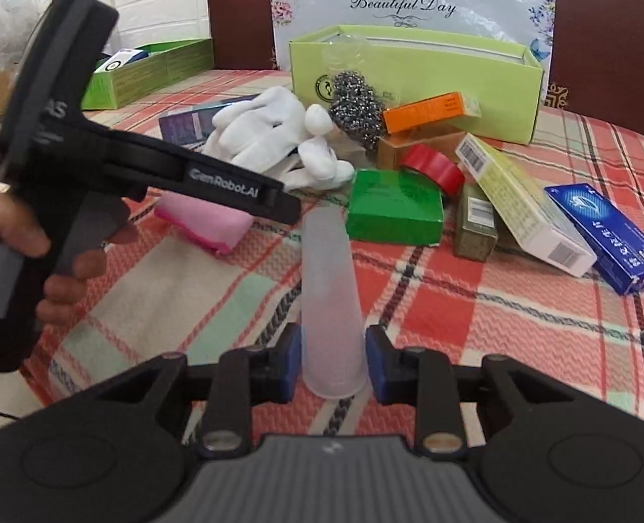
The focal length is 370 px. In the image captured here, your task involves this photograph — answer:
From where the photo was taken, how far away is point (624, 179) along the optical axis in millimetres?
288

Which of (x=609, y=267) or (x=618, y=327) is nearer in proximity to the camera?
(x=618, y=327)

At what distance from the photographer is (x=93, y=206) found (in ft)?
0.50

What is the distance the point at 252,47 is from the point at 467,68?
0.47 metres

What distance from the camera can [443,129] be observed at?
11.54 inches

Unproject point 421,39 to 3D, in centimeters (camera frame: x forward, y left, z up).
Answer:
(43.1, -13.4, 29.9)

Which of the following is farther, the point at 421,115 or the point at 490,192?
the point at 421,115

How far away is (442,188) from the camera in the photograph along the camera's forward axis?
0.782 feet

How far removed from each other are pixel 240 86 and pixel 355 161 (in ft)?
1.12

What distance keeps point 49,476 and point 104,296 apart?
0.18 m

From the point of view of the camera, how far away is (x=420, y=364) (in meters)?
0.09

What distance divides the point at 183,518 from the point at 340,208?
0.742 ft

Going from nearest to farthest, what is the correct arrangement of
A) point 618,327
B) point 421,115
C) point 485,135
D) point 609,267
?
1. point 618,327
2. point 609,267
3. point 421,115
4. point 485,135

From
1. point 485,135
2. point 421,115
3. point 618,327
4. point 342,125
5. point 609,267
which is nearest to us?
point 618,327

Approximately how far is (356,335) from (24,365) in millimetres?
188

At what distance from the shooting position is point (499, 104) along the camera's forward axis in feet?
1.05

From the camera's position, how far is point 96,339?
17.6cm

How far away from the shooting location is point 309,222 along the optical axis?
232mm

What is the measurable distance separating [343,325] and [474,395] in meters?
0.07

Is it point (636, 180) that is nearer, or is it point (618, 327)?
point (618, 327)

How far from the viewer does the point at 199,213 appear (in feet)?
0.75

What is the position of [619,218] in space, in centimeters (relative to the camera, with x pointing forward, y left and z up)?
(21.3, -22.0, 2.9)

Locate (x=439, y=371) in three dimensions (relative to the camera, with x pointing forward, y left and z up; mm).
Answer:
(85, -28, -27)
